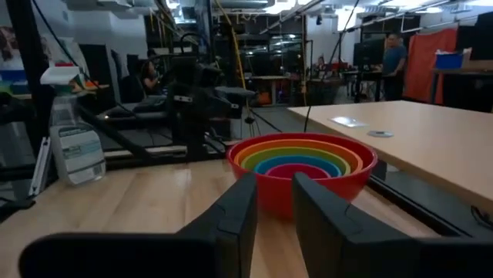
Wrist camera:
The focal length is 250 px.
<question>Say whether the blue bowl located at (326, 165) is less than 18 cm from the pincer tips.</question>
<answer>no</answer>
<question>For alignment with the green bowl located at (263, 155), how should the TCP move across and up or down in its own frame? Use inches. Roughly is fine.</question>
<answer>Aligning the claw with the green bowl located at (263, 155) in the gripper's frame takes 1 in to the right and 6 in down.</answer>
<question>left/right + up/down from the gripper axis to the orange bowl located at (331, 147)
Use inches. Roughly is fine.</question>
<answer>Shift 6 in to the right and 5 in down.</answer>
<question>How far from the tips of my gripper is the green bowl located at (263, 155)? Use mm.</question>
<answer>The gap is 412 mm.</answer>
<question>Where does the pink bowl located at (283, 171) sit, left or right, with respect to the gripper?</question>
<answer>The pink bowl located at (283, 171)? right.</answer>
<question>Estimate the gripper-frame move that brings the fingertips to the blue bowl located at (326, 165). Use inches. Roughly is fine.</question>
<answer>Using the gripper's own axes, the move from the fingertips to the blue bowl located at (326, 165) is 5 in to the right, 6 in down and 13 in forward.</answer>
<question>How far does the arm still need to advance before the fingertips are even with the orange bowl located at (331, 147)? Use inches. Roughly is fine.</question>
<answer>Estimated 14 in.</answer>
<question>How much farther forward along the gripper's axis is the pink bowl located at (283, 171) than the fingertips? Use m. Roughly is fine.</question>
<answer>0.34 m in the pointing direction.</answer>
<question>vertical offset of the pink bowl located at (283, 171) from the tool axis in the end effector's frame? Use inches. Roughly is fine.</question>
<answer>The up/down offset of the pink bowl located at (283, 171) from the tool axis, in the gripper frame, is 7 in down.</answer>
